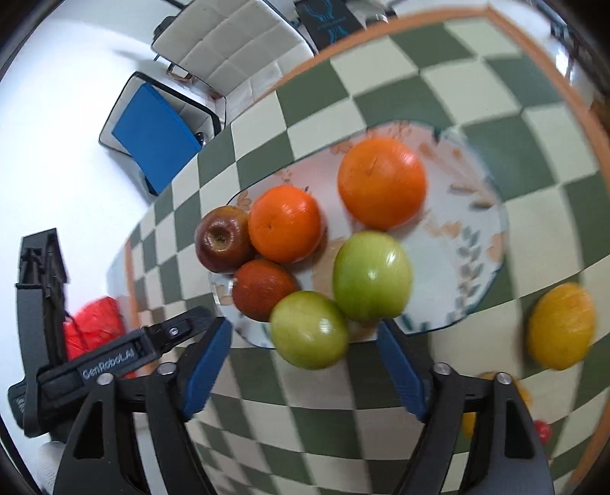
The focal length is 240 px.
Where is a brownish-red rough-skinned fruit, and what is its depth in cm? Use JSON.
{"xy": [263, 289], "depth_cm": 17.6}
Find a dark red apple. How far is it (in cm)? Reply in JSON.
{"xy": [223, 240], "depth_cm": 19.3}
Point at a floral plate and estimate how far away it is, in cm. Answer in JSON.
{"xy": [473, 244], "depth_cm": 13.8}
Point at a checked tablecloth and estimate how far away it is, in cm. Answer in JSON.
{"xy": [381, 76], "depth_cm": 18.1}
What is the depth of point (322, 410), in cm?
21.1
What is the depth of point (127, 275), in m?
0.489
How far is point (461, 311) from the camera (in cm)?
13.2
